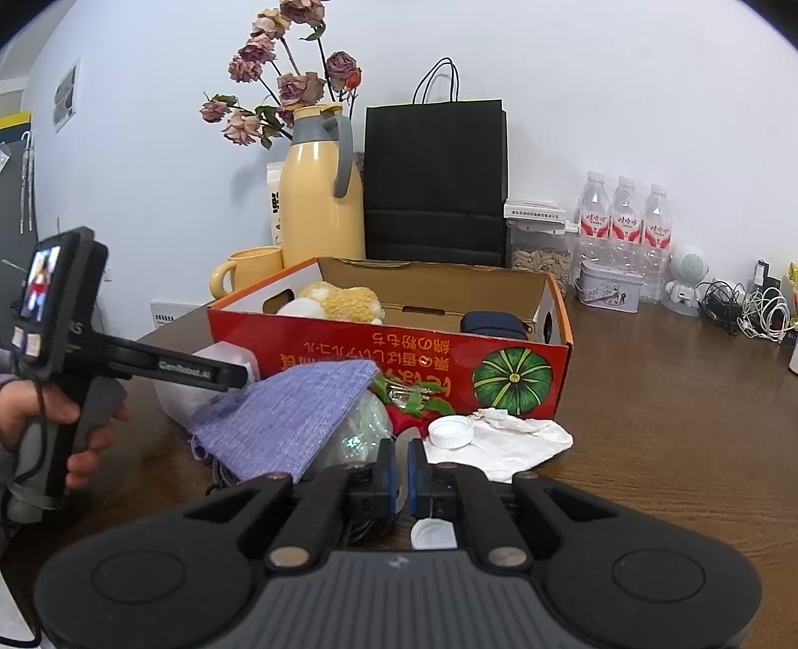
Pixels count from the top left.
how wide the small white cap at (453, 431) is in millimeters? 30 mm.
Can you tell how far the red cardboard box is from the camera in millimeters? 275 mm.
Need the closer of the yellow plush toy and the small white cap at (453, 431) to the camera. The small white cap.
What is the distance between the camera and the white cloth at (508, 445) in millimeters? 232 mm.
